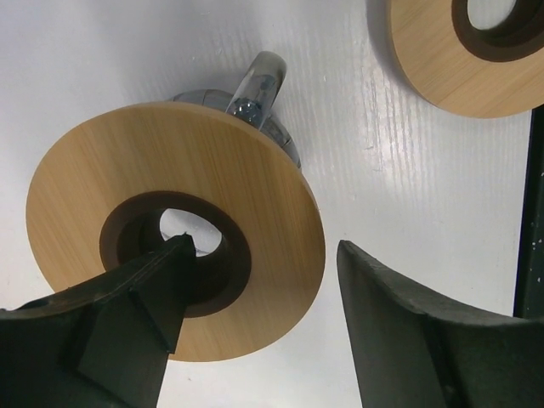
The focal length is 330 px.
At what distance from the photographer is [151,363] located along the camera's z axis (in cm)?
10.2

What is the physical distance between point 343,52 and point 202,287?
15.4 cm

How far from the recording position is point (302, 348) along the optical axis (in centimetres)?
30.3

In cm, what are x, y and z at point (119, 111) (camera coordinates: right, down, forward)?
(-5.1, -3.1, 10.8)

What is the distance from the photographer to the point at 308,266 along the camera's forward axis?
0.431ft

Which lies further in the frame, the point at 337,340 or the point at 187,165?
the point at 337,340

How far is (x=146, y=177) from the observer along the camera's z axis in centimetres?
11.8

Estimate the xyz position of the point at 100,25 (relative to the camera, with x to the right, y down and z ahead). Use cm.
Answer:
(-10.2, -10.6, 19.1)

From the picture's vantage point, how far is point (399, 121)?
8.34 inches

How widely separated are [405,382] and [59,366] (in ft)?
0.227

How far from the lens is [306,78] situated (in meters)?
0.202

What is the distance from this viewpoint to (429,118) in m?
0.210

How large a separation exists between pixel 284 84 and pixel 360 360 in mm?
159

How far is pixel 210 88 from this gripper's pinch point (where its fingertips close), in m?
0.112

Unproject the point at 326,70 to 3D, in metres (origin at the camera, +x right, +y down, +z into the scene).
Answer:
(0.031, -0.082, 0.199)

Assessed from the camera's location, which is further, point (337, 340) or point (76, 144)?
point (337, 340)

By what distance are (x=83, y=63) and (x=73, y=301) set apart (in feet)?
0.589

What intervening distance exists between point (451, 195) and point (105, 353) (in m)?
0.231

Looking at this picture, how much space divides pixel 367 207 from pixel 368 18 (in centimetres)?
12.0

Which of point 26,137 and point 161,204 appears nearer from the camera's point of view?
point 161,204

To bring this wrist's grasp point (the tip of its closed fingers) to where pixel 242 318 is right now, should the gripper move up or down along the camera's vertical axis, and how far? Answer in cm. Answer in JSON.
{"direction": "down", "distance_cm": 3.2}

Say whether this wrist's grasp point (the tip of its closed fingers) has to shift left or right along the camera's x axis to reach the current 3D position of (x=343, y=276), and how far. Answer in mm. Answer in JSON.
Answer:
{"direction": "right", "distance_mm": 32}

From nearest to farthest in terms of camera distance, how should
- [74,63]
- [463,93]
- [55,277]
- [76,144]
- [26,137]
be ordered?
[76,144], [55,277], [463,93], [74,63], [26,137]

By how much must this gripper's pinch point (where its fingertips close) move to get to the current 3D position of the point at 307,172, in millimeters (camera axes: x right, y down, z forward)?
(26, -40, 79)

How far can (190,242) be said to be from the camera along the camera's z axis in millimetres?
145

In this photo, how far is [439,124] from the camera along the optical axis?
0.212m

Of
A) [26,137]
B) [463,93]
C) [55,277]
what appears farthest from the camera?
[26,137]
